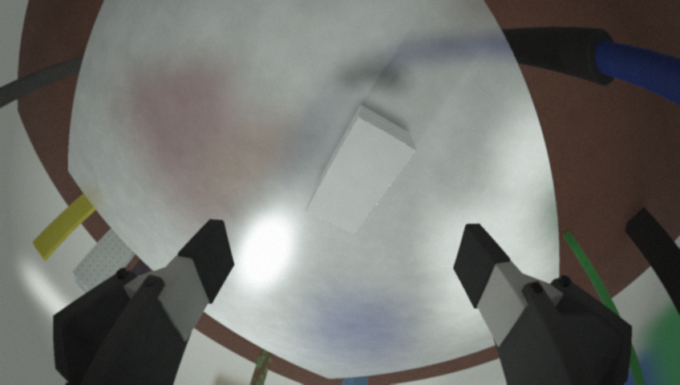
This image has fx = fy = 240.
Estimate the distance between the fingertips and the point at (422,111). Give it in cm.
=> 24.8 cm.
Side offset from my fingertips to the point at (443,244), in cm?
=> That's 17.6 cm to the right.
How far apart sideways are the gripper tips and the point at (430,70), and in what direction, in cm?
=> Looks like 10.3 cm to the right.
